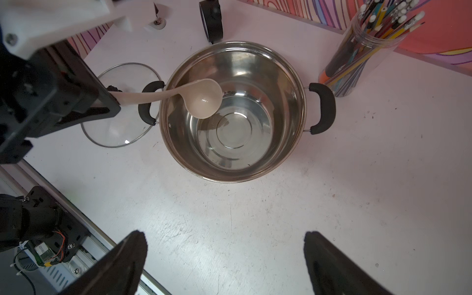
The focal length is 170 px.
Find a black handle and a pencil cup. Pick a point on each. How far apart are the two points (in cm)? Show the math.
Black handle: at (322, 89), depth ≈ 27.7 cm
Pencil cup: at (362, 50), depth ≈ 28.9 cm
Gap in the image plane ≈ 10.3 cm
Depth gap = 28.9 - 27.7 = 1.2 cm
Straight-line distance = √(gap in the image plane² + depth gap²) = √(10.3² + 1.2²) = 10.4 cm
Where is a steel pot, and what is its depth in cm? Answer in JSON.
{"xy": [231, 146], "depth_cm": 40.5}
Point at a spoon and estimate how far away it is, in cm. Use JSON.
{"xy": [200, 93], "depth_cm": 37.2}
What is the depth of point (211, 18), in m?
0.414
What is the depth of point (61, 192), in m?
0.422
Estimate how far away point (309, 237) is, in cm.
9.7
